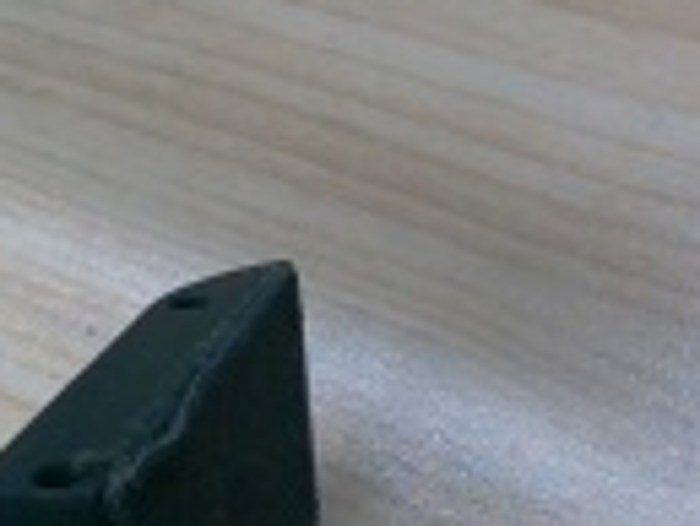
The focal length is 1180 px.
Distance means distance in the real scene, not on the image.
The segment joining the spot at column 344, row 344 and the spot at column 170, row 18 has a length of 0.047m.
The distance separating the spot at column 279, row 122 and the spot at column 474, row 263 is roughly 0.028m.
Taking depth into account, the spot at column 398, row 360 and the spot at column 40, row 349 are 0.034m apart.
Looking through the camera, the spot at column 344, row 344 is about 0.115m away.
The spot at column 474, row 263 sits 0.117m from the camera.
In camera coordinates, the spot at column 170, row 18 has a depth of 0.140m.
